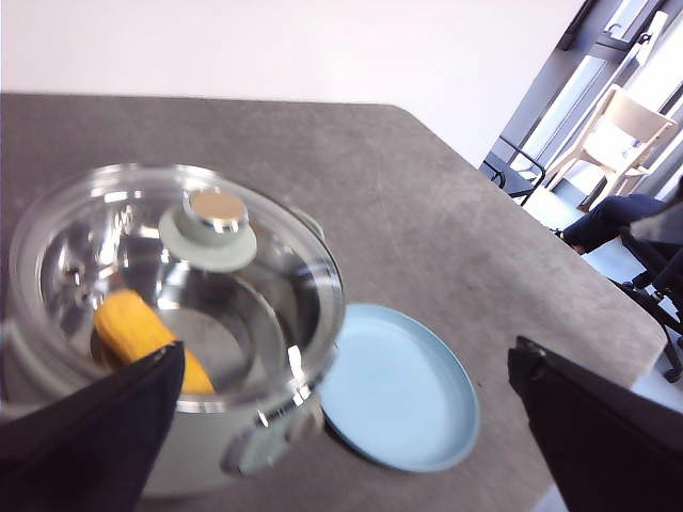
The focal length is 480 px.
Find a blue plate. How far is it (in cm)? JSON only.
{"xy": [399, 397], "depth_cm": 52.5}
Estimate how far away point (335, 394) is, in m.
0.496
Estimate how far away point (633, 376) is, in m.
0.744
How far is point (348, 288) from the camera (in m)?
0.640
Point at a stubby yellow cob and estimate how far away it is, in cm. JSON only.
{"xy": [129, 328], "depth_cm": 36.9}
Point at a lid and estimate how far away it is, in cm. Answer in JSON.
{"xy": [143, 248], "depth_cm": 43.2}
